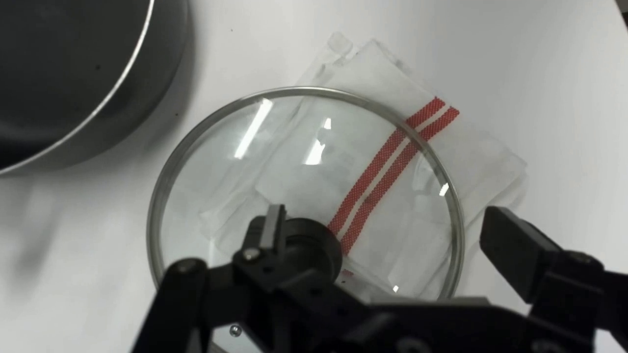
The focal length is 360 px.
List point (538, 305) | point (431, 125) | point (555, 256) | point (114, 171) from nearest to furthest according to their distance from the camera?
point (538, 305)
point (555, 256)
point (431, 125)
point (114, 171)

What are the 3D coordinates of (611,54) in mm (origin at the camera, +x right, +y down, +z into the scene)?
(250, -105, 305)

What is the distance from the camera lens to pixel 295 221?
0.838 ft

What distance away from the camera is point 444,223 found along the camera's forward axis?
27.8cm

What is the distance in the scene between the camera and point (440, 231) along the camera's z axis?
0.279 meters

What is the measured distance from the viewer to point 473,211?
0.276m

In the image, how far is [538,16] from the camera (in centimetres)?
30.0

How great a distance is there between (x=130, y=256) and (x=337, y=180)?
0.181 metres

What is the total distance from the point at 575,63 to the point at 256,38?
26.6 centimetres

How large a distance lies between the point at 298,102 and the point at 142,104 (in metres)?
0.108

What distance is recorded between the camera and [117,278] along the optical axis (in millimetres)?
296

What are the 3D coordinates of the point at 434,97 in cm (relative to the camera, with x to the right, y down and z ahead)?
(8.3, -5.6, 25.1)

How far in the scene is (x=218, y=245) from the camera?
0.291m

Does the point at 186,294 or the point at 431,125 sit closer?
the point at 186,294

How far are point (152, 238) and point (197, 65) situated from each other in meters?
0.144

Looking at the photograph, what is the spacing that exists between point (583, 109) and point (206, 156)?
315 mm

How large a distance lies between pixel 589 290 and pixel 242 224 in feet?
0.751

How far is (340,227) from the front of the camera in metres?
0.268

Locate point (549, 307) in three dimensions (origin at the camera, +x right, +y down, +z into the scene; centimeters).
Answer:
(5.7, 3.1, 8.7)

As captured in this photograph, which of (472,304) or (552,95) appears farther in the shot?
(552,95)

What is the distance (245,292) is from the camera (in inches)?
4.38

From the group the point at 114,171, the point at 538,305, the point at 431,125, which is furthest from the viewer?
the point at 114,171
